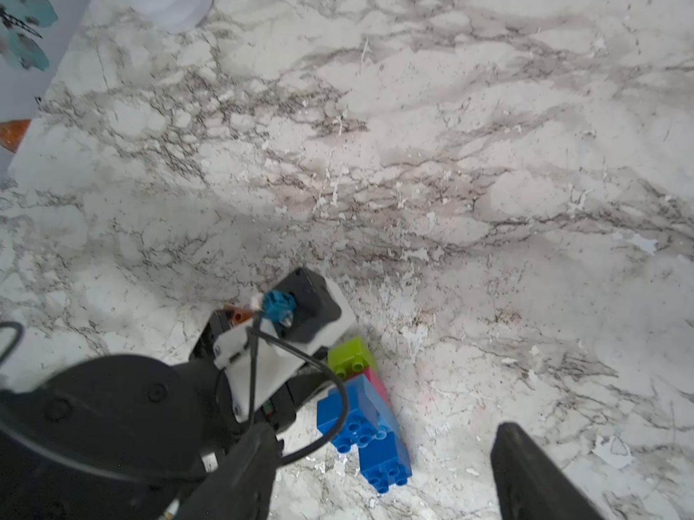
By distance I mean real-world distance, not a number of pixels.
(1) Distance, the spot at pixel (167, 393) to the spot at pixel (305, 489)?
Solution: roughly 22.8 centimetres
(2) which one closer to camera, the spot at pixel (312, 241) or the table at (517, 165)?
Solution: I'd say the table at (517, 165).
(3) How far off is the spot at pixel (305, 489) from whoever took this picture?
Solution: I'd estimate 30.2 centimetres.
